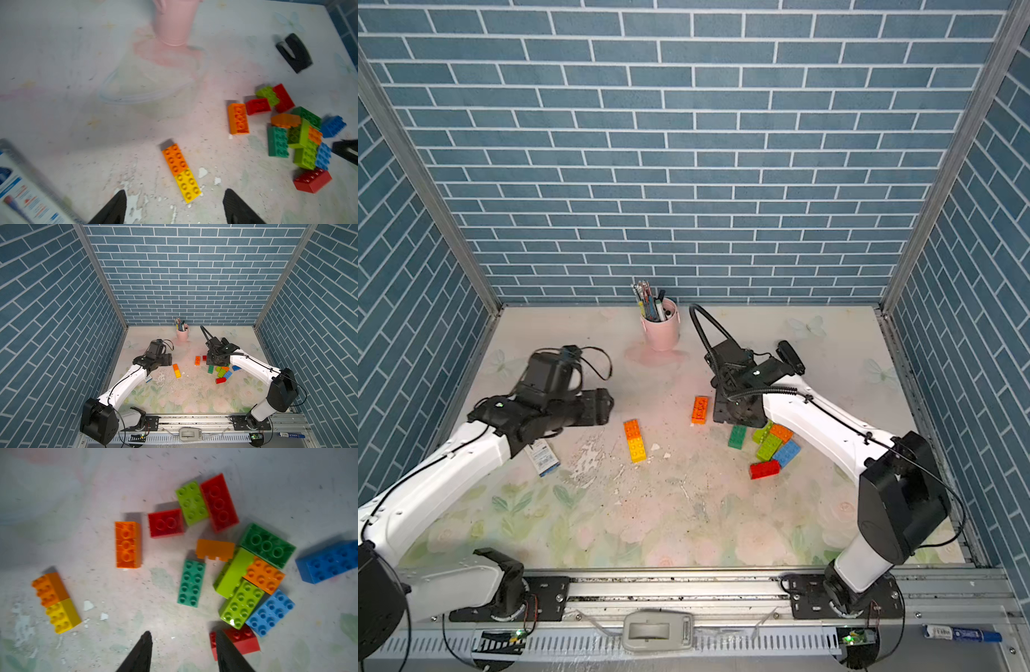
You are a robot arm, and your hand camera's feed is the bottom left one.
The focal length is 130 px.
What is the depth gap between the gripper fingertips and the red brick at (242, 639), along the approach direction only?
A) 83 millimetres
B) 52 millimetres

B) 52 millimetres

left or right of the jaws: the red brick at (242, 639)
A) left
B) right

B) right

Distance of the single orange brick at (128, 544) from the gripper fingertips?
A) 155 millimetres
B) 43 millimetres
C) 23 millimetres
D) 82 millimetres

A) 155 millimetres

